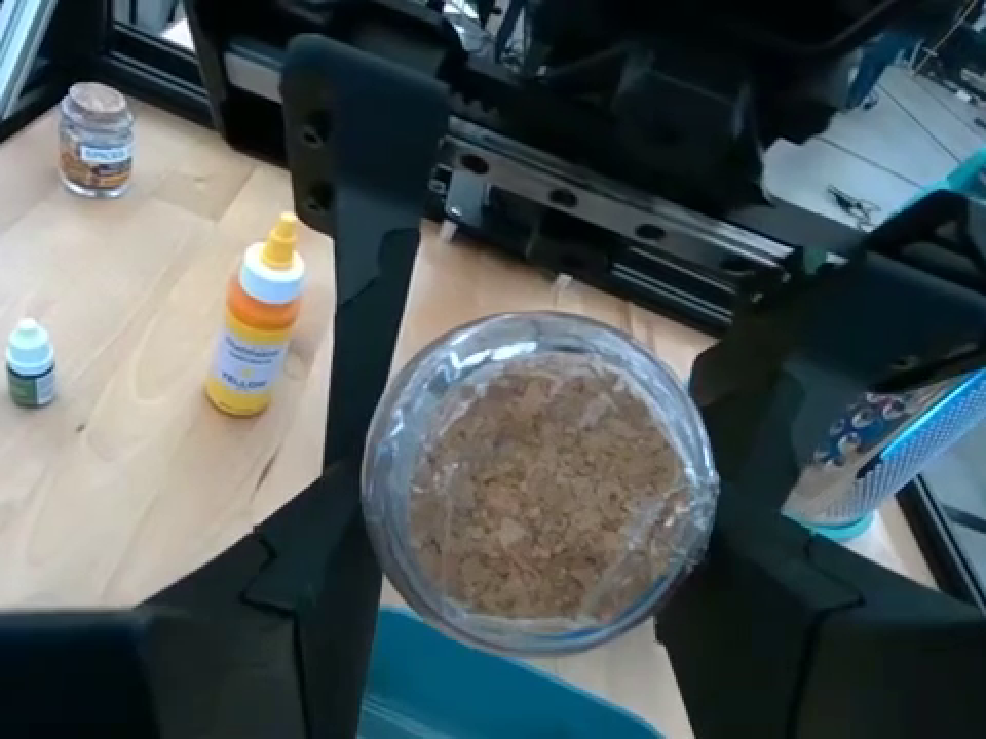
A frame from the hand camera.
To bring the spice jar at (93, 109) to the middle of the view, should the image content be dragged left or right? right
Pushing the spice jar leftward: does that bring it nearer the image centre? no
